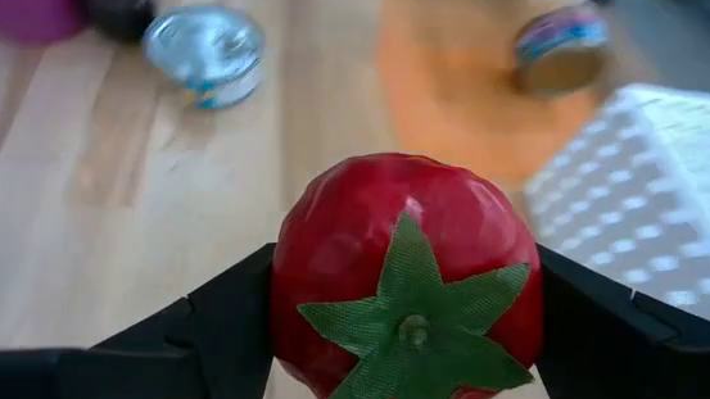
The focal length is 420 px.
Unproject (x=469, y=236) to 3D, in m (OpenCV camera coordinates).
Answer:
(0.021, 0.007, 0.077)

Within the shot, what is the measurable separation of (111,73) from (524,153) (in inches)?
14.03

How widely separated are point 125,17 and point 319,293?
332 millimetres

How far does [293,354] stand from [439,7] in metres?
0.48

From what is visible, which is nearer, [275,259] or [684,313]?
[684,313]

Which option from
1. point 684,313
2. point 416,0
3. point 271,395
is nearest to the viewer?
point 684,313

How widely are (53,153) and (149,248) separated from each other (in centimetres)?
9.8

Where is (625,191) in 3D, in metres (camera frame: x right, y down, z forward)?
(0.170, -0.005, 0.256)

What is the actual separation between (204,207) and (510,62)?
0.35 m

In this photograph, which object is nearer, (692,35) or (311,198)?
(311,198)

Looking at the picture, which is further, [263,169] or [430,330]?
[263,169]

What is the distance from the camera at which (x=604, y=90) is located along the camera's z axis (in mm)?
432

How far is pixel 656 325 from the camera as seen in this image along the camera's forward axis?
6.3 centimetres

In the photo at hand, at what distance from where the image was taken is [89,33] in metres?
0.34

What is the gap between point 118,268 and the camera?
0.26m

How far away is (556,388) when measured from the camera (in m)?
0.08

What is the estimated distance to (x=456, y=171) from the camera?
84mm

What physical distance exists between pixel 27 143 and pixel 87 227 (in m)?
0.08

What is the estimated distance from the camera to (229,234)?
0.28 metres

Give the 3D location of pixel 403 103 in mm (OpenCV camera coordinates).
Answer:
(45, -89, 382)

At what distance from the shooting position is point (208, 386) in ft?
0.21

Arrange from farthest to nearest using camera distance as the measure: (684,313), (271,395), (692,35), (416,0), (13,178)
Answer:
(692,35) → (416,0) → (13,178) → (271,395) → (684,313)

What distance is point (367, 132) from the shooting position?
354 mm
